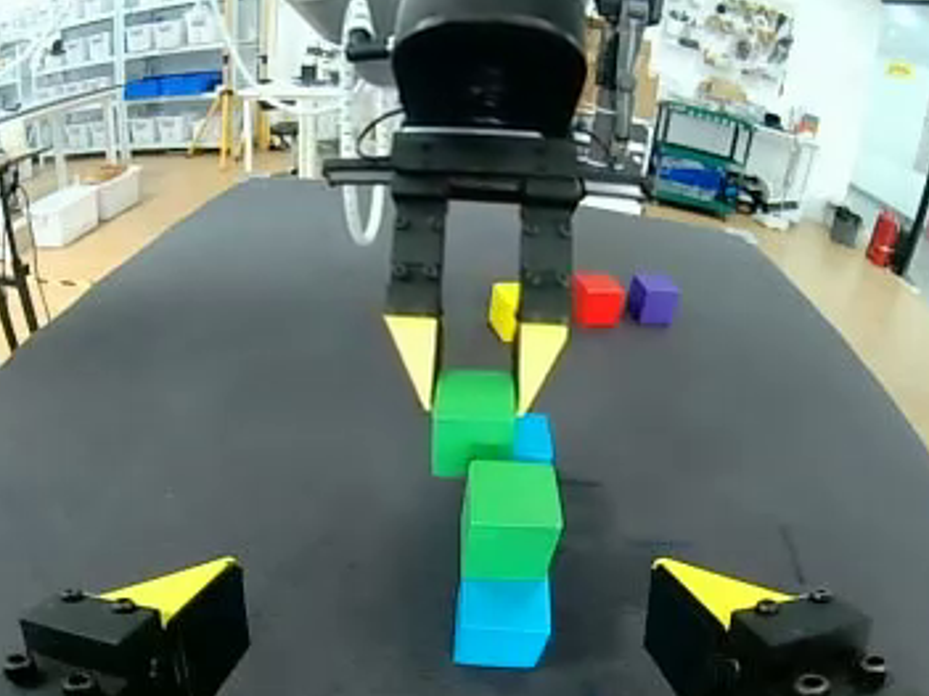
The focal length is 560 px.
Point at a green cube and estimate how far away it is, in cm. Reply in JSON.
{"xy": [512, 509], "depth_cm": 17.3}
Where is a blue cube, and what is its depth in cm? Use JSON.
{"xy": [498, 615], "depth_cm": 17.3}
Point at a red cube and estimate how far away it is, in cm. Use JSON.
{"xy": [599, 300], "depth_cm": 40.1}
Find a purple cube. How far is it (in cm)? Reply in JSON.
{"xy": [652, 297], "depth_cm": 41.4}
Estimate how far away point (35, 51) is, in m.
2.516
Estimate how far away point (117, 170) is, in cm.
282.8
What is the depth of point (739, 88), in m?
3.789
